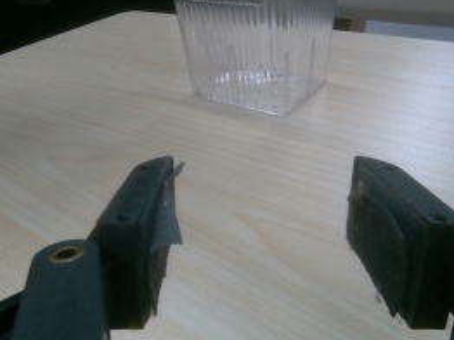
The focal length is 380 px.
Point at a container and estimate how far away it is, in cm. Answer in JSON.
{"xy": [255, 39], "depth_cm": 27.3}
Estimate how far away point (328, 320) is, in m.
0.16
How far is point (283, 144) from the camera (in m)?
0.27
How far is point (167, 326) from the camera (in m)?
0.16
